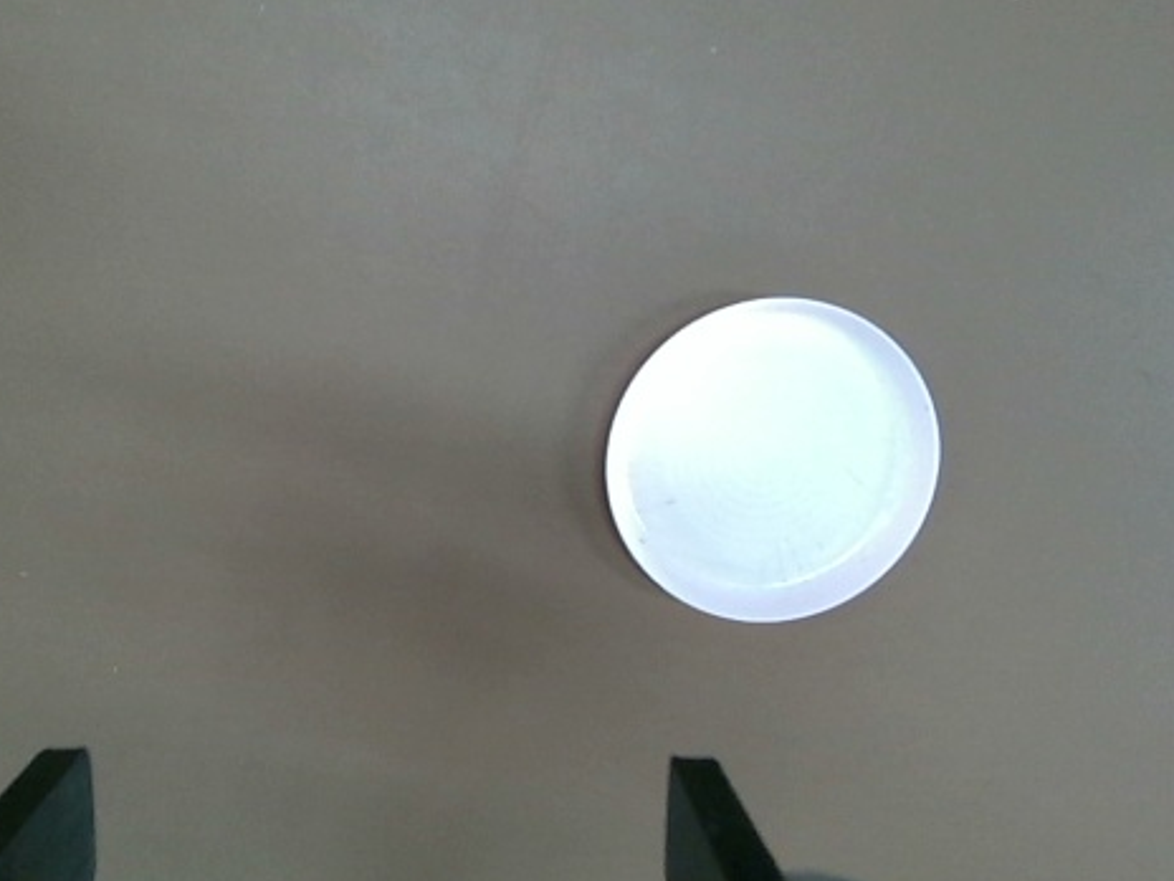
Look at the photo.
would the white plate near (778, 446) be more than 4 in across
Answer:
yes
